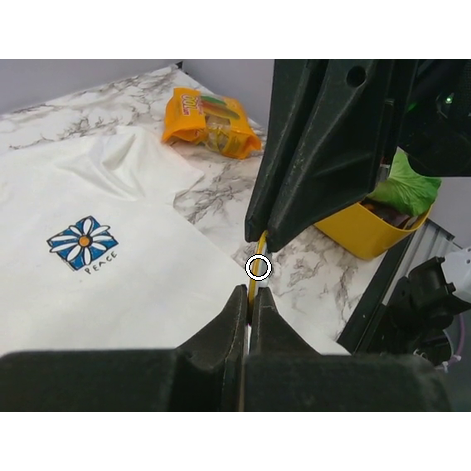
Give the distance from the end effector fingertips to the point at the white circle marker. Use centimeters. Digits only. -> 1.9
